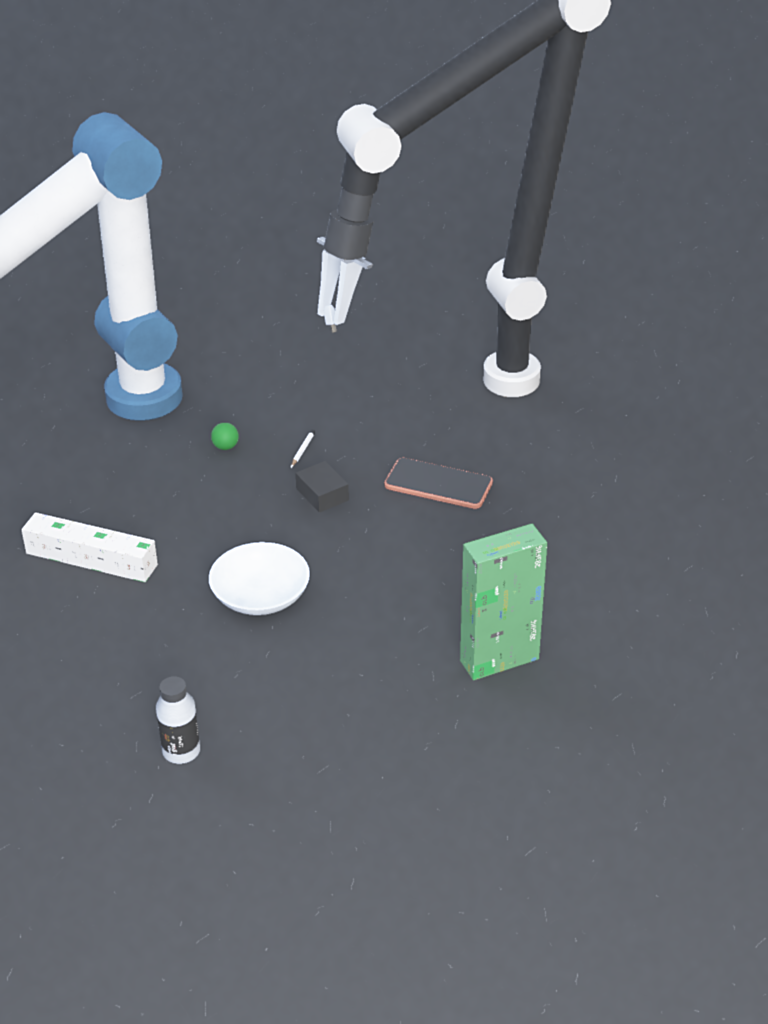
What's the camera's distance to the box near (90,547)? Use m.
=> 2.16 metres.
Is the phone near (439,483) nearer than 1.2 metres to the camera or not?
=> Nope.
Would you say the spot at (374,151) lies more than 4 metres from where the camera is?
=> Nope.
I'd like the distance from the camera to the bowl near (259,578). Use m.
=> 2.16 metres.
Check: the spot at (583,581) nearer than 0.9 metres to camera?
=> Nope.
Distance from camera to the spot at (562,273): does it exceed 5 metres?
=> Nope.
